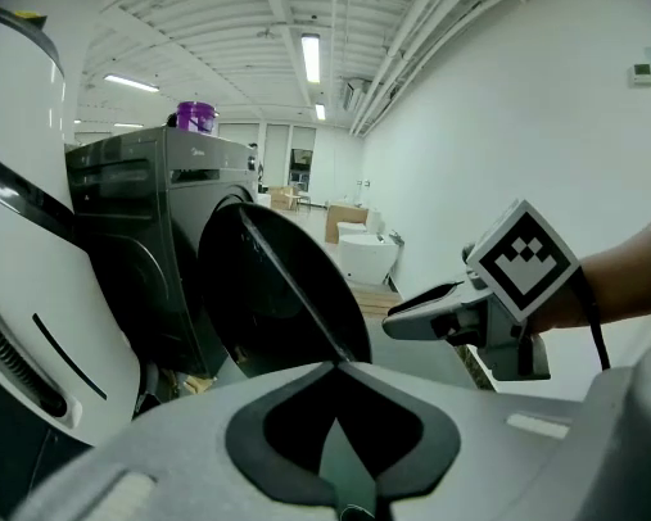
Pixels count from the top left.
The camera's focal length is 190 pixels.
(1) Judging by depth only, is the spot at pixel (x=164, y=209) nearer to the viewer than the spot at pixel (x=352, y=211)?
(A) Yes
(B) No
Solution: (A) Yes
(2) The spot at pixel (x=164, y=209) from the spot at pixel (x=465, y=354), distance?
(A) 1.4 m
(B) 3.0 m
Solution: (A) 1.4 m
(3) Compute the depth of the spot at pixel (x=465, y=354) in camera coordinates.
(A) 1.9 m
(B) 0.9 m
Solution: (B) 0.9 m
(4) distance from camera to the spot at pixel (x=394, y=202)?
(A) 2.4 m
(B) 3.6 m
Solution: (A) 2.4 m
